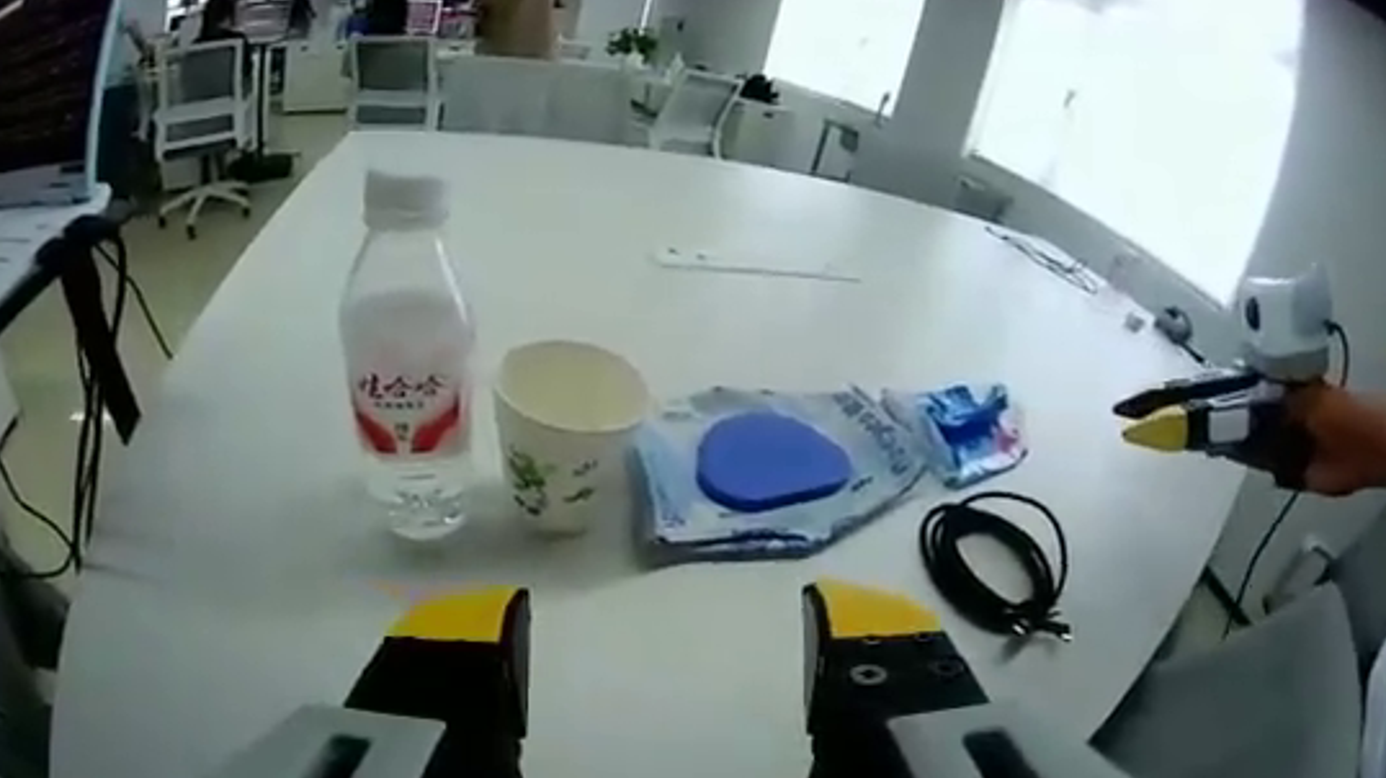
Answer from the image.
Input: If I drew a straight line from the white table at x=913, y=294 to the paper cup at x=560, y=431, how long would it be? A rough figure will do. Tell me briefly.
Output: That's roughly 25 inches.
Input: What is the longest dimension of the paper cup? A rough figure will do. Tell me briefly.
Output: Roughly 4 inches at its longest.
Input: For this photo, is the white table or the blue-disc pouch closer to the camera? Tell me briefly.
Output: That would be the blue-disc pouch.
